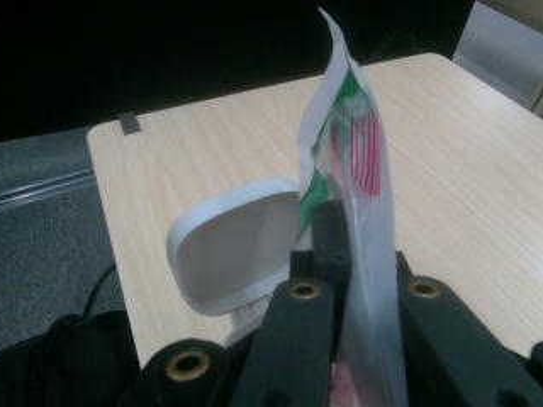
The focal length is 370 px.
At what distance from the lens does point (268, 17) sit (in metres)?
1.039

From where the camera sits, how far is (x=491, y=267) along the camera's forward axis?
0.341 m

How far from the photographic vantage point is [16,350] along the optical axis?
42.1 centimetres

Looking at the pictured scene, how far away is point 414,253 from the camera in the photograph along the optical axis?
0.353m

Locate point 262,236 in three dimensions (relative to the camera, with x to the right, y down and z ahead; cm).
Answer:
(-0.4, 1.6, 18.2)

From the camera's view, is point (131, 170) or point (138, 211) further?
point (131, 170)

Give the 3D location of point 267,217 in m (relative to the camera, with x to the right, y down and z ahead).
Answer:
(-0.002, 0.007, 0.174)

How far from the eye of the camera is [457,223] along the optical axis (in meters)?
0.378

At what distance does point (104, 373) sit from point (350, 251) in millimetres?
381

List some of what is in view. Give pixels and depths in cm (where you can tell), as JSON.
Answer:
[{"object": "bag", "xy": [353, 170]}, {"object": "lid", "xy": [231, 250], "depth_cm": 17.7}]

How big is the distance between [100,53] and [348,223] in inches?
42.94

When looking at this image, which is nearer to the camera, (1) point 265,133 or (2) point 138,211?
(2) point 138,211

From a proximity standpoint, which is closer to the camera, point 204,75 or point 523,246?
point 523,246

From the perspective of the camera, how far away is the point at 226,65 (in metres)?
1.105

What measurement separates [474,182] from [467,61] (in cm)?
186.3

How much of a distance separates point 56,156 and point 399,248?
1.262 meters

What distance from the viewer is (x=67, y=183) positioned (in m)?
1.188

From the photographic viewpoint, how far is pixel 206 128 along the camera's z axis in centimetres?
48.3
